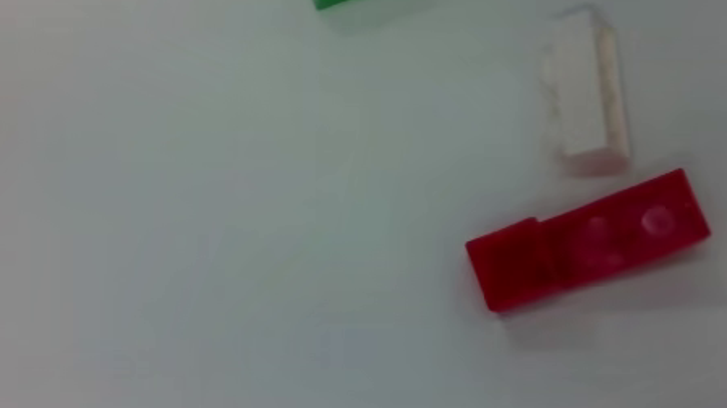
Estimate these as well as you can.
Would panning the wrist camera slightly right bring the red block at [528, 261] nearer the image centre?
yes
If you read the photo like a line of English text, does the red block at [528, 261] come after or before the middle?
after
